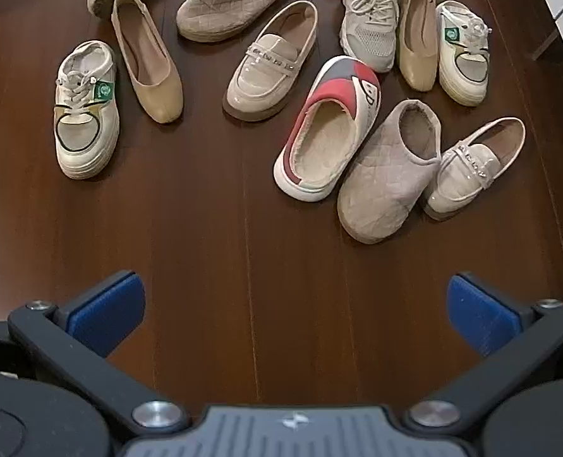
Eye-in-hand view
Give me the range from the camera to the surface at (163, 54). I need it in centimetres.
Approximately 71.9cm
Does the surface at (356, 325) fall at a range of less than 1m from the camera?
Yep
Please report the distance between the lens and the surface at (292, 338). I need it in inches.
Approximately 26.7in
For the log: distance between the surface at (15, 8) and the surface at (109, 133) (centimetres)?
Approximately 39.5cm
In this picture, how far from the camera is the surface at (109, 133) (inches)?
Approximately 26.9in
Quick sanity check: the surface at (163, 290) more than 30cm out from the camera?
Yep
